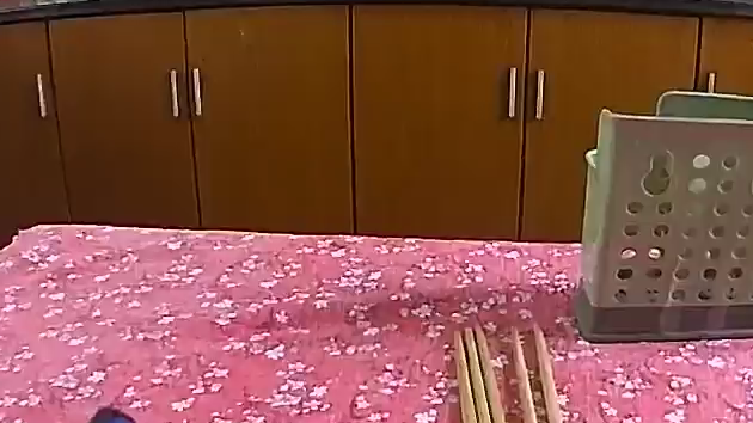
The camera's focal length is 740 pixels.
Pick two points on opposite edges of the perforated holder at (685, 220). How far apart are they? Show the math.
True span ≈ 15.9 cm
Opposite edges: (685, 340), (708, 91)
Span in pixels = sqrt((708 - 685)^2 + (340 - 91)^2) = 250 px
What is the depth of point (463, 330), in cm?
45.0
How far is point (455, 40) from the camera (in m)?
1.524
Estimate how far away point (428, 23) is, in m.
1.514
